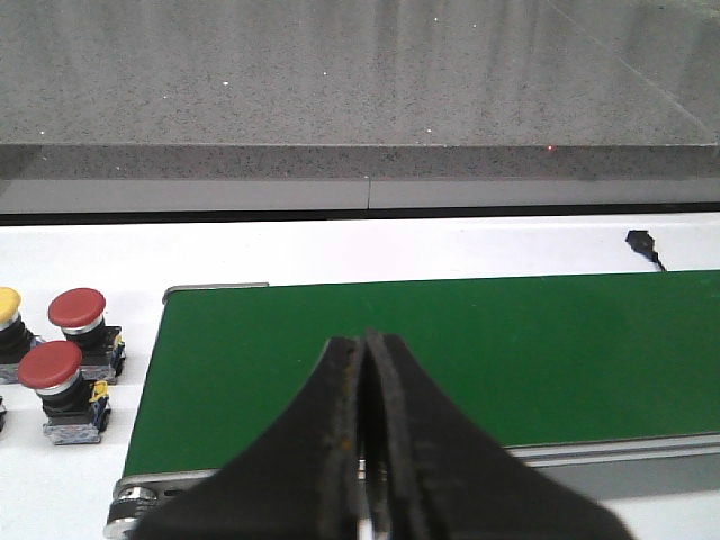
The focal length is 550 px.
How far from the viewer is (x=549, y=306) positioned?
1.404 ft

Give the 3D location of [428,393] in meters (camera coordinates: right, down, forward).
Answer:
(0.011, 0.024, 0.091)

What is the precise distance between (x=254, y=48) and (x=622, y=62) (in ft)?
1.672

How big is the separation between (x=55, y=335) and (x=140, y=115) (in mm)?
243

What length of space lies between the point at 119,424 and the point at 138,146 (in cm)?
26.6

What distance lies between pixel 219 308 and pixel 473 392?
0.190m

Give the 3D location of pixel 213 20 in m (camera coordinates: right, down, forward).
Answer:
(-0.222, -0.336, 0.832)

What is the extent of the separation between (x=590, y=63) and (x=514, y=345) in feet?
1.764

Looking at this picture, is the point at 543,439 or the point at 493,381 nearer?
the point at 543,439

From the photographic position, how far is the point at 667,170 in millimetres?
609

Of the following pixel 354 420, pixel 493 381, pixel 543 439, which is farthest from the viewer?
pixel 493 381

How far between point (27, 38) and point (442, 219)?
600mm

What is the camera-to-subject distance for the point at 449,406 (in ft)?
0.281

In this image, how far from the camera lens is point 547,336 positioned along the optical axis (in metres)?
0.403

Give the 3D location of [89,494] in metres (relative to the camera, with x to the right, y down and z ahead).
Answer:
(-0.178, 0.163, 0.364)

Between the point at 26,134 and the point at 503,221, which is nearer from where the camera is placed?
the point at 26,134

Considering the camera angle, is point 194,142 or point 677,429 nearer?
point 677,429

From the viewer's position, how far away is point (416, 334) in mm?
399

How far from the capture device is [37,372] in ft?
1.144

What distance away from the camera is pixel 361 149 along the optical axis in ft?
1.842

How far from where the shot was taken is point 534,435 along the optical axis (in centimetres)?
34.0

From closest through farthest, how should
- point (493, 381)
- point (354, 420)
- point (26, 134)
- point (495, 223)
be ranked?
point (354, 420) → point (493, 381) → point (26, 134) → point (495, 223)

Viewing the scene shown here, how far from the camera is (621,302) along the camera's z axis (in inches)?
17.09
